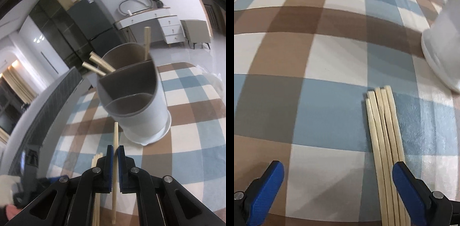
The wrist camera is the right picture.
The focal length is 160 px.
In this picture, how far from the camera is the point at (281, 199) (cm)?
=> 10.3 centimetres.
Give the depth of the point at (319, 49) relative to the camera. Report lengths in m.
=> 0.155 metres, roughly.
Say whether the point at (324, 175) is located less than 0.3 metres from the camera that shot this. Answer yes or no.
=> yes
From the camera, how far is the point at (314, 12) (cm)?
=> It's about 17.6 centimetres away.
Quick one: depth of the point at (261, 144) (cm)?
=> Its depth is about 11.4 centimetres.
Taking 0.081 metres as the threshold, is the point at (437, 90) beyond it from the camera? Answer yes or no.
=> yes
